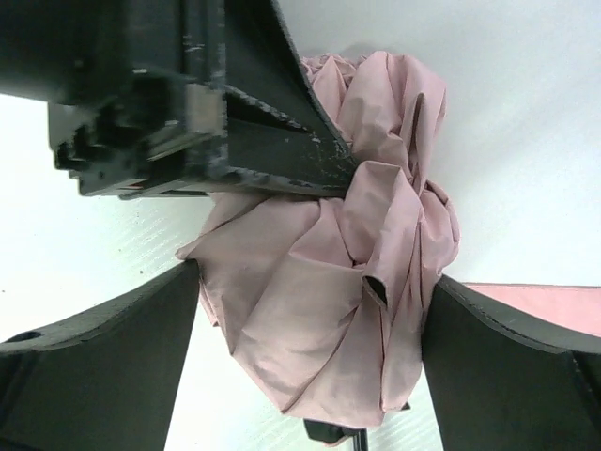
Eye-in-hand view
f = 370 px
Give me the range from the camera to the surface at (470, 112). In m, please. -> Approximately 0.199 m.
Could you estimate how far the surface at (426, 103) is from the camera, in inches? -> Approximately 5.8 in.
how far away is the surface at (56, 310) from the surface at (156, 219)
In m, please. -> Approximately 0.077 m.
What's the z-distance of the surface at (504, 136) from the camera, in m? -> Approximately 0.201 m.
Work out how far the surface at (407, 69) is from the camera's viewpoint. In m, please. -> Approximately 0.157 m.
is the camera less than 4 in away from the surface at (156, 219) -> Nope.
